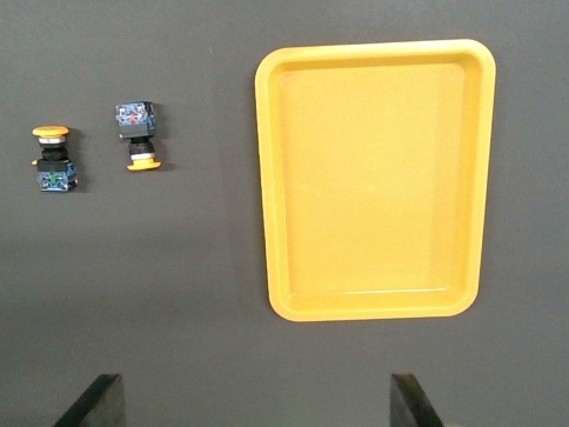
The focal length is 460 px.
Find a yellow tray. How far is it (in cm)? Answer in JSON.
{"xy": [375, 181], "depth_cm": 56.2}
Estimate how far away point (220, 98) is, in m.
0.541
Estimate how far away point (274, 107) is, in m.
0.527
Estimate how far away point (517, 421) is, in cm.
66.1
